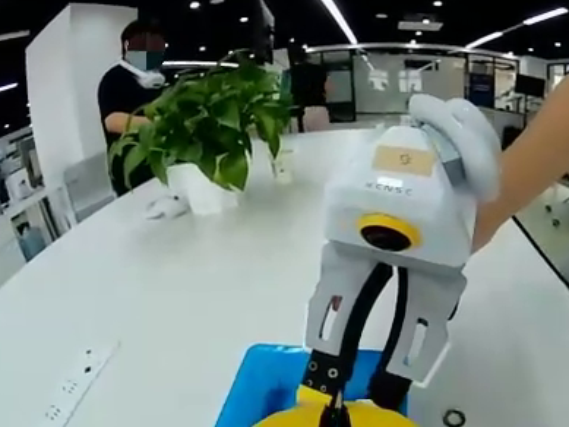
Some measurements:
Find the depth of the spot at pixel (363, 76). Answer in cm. 564.5
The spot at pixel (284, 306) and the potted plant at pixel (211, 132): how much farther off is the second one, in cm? 21.3
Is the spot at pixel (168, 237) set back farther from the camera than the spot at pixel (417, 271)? yes
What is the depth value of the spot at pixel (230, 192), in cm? 68.9
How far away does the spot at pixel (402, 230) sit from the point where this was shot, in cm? 12.0
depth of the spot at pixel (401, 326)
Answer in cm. 14.9
